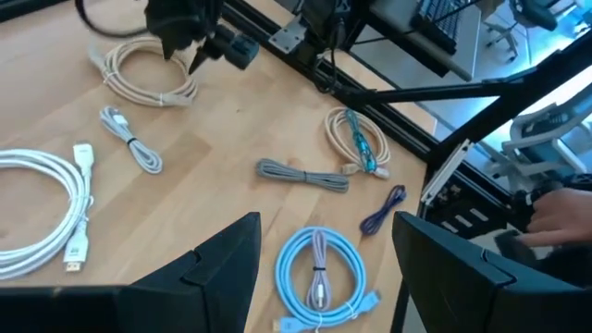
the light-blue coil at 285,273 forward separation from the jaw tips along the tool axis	23.4 centimeters
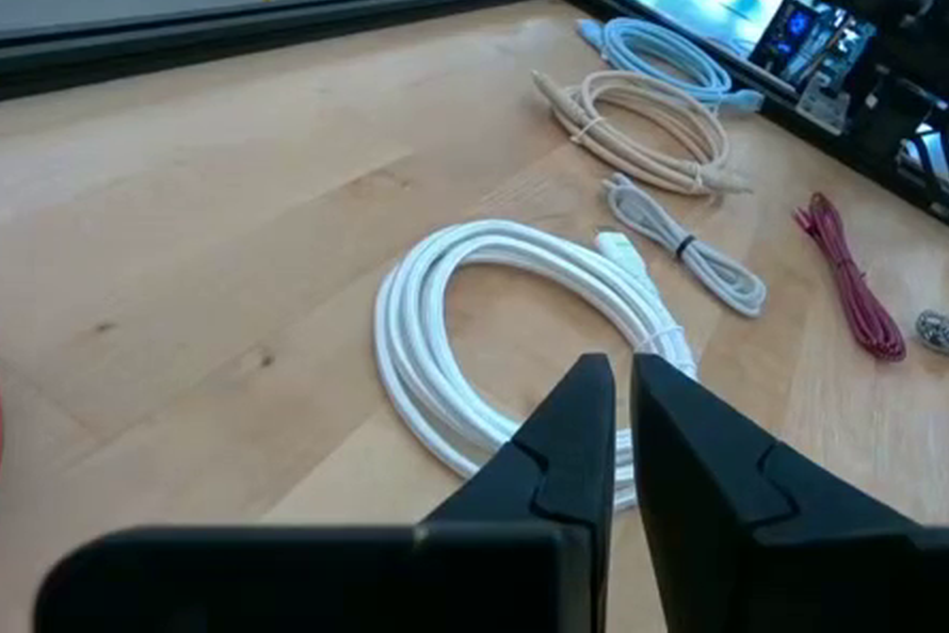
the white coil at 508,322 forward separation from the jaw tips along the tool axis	18.8 centimeters
